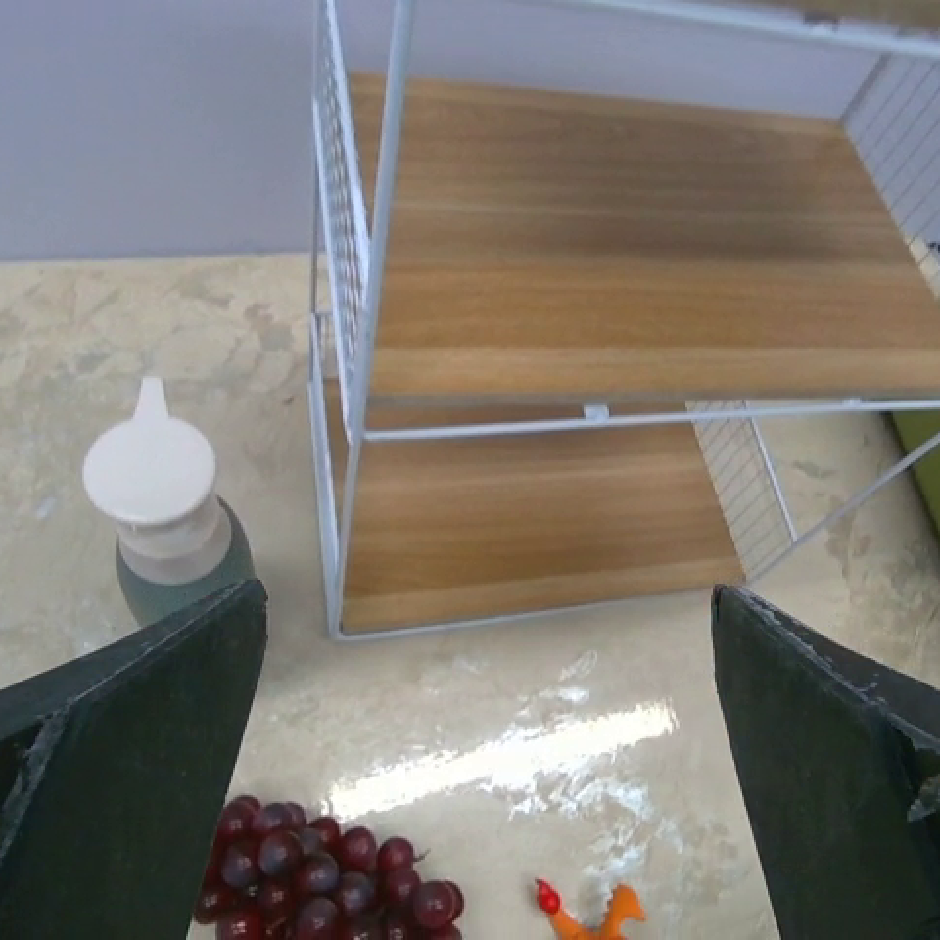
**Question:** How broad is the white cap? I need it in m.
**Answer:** About 0.045m.

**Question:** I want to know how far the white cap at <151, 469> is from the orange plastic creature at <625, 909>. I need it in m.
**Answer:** About 0.336m.

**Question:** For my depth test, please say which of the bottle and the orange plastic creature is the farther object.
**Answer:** The orange plastic creature.

